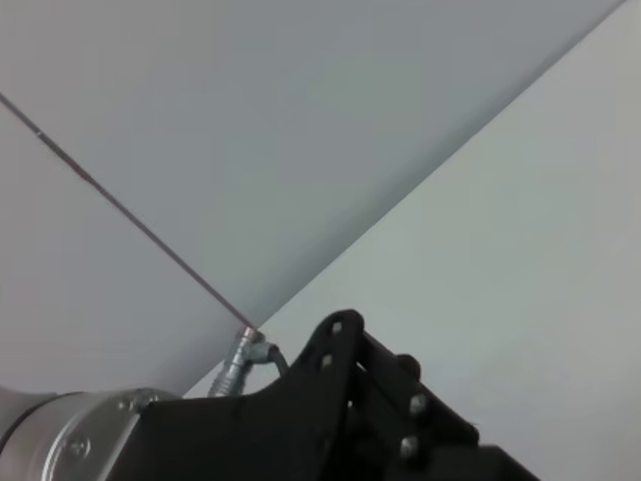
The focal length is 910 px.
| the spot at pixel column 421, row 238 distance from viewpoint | 66.9 cm |
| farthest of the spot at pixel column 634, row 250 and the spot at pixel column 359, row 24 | the spot at pixel column 359, row 24 |
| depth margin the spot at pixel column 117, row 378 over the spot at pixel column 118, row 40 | 11.2 cm |
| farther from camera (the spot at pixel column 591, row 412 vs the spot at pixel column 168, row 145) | the spot at pixel column 168, row 145 |
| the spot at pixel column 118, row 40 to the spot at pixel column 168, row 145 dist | 8.2 cm |
